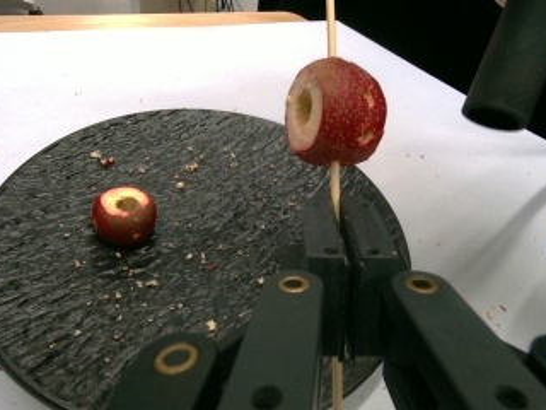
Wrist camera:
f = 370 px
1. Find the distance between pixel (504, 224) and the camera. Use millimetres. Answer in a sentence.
The depth is 274mm.
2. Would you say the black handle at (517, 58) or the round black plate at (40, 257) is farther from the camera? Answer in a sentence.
The farther one is the round black plate.
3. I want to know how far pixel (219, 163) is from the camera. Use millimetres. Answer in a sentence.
It's roughly 247mm from the lens.
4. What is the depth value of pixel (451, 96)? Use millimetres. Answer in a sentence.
It's 442mm away.
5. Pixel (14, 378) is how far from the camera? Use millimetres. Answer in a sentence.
The camera is 127mm from pixel (14, 378).
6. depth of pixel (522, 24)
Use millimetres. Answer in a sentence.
It's roughly 125mm from the lens.
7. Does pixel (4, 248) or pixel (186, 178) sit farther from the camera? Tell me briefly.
Pixel (186, 178), by depth.
